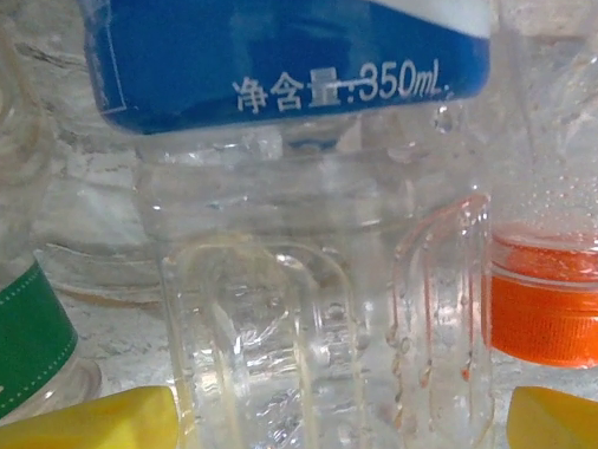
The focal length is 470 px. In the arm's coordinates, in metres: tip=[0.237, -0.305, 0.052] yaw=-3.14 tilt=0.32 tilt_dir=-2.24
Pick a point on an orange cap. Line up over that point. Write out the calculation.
Orange cap: pixel (561, 320)
Where the gripper would land: (328, 374)
Offset right in the picture ≈ 0.041 m
Offset up in the picture ≈ 0.020 m
Picture right, in the arm's axes = (cos(yaw), sin(yaw)) = (cos(-3.14), sin(-3.14)) = (-1.000, -0.002)
Picture up, in the arm's axes = (-sin(yaw), cos(yaw)) = (0.002, -1.000)
Move = offset right · picture right + offset up · picture up = 0.041 · (-1.000, -0.002) + 0.020 · (0.002, -1.000) = (-0.041, -0.020) m
Goal = tip + move = (0.237, -0.305) + (-0.041, -0.020) = (0.196, -0.325) m
Distance to move = √((-0.041)² + (-0.020)²) = 0.046 m
Lined up before the move (within 0.02 m)? 0.046 ≥ 0.02, so no
